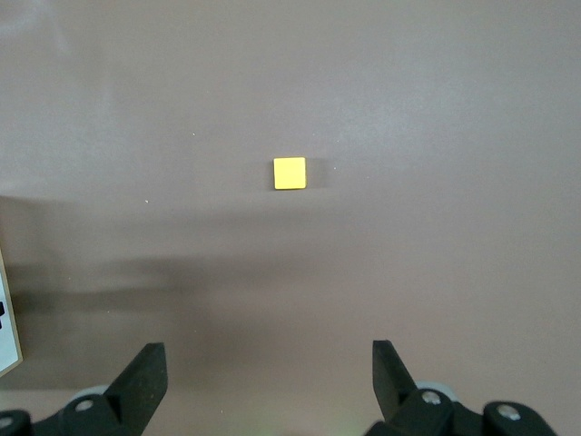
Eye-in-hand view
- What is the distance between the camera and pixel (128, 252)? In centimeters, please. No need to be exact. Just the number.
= 67
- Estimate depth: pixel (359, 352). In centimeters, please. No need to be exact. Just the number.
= 66
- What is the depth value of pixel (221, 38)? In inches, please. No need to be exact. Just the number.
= 23
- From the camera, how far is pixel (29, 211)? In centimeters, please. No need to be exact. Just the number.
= 68
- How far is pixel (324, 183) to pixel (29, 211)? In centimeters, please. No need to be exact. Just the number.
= 57
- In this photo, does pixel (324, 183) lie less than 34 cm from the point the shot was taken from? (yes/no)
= no
